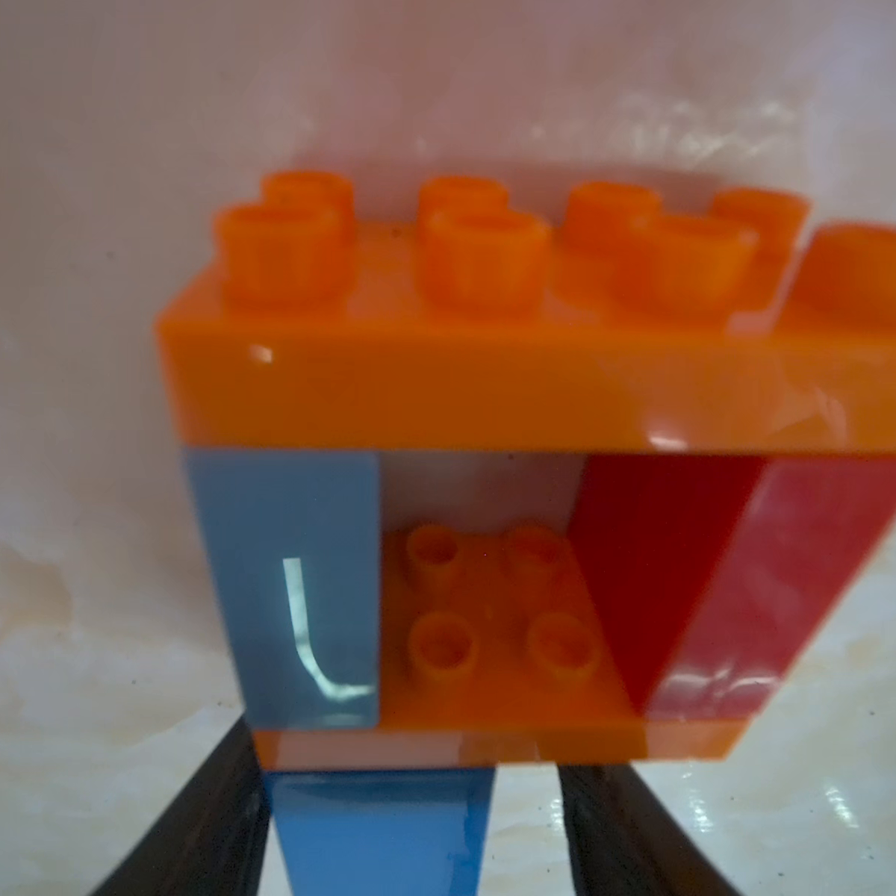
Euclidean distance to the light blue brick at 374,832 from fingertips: 17 mm
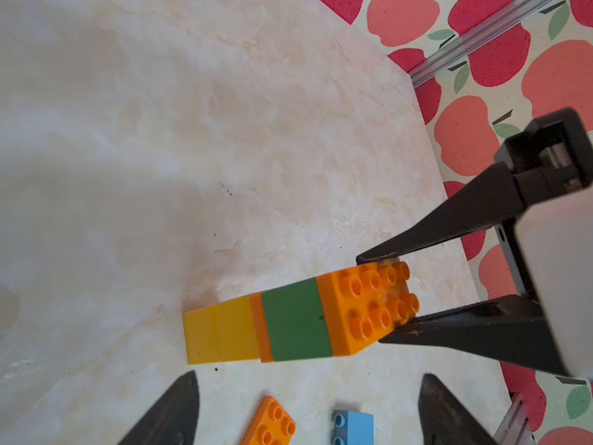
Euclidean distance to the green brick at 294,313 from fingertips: 58 mm
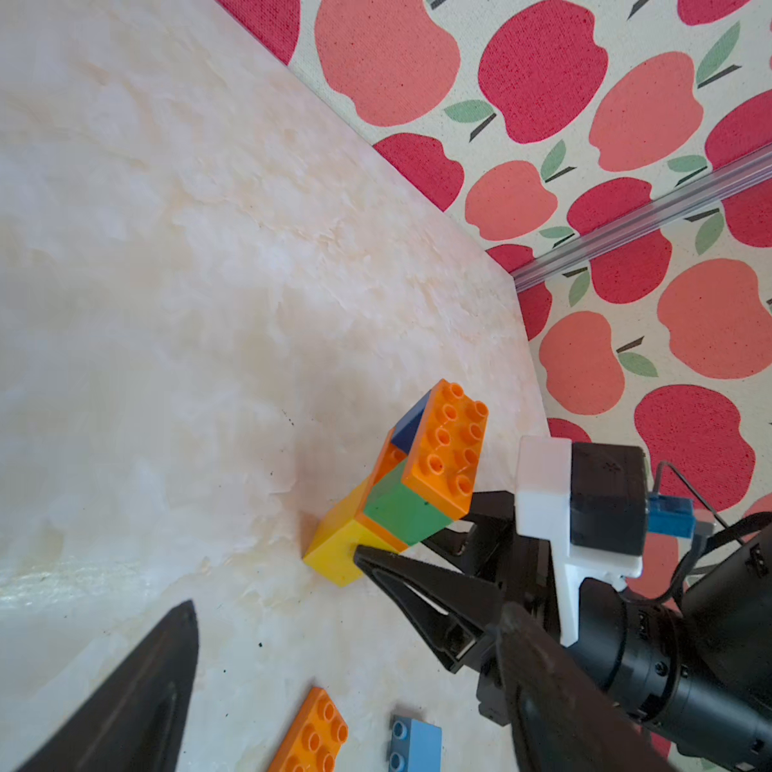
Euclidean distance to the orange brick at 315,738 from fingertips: 205 mm
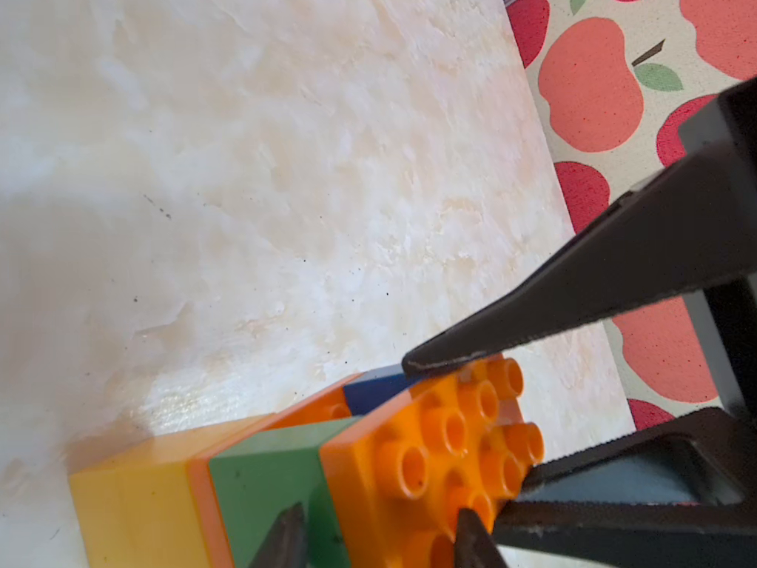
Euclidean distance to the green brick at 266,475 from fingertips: 25 mm
